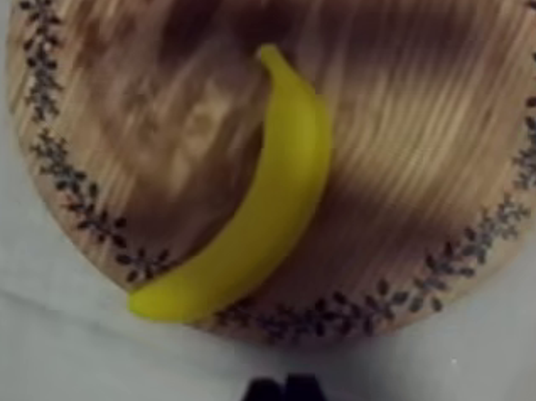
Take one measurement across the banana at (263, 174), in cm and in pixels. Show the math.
Physical span ≈ 12.8 cm
Edges: (186, 322), (309, 86)
Apparent span = √((309 - 186)² + (322 - 86)²) = 266 px
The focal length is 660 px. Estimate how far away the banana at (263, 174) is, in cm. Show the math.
Depth = focal length · physical span / apparent span = 660 · 12.8 / 266 = 31.8 cm
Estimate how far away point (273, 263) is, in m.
0.306
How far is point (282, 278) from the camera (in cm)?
33.0
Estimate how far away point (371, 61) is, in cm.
31.4
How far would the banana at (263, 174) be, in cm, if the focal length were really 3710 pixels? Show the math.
Depth = focal length · physical span / apparent span = 3710 · 12.8 / 266 = 178.5 cm
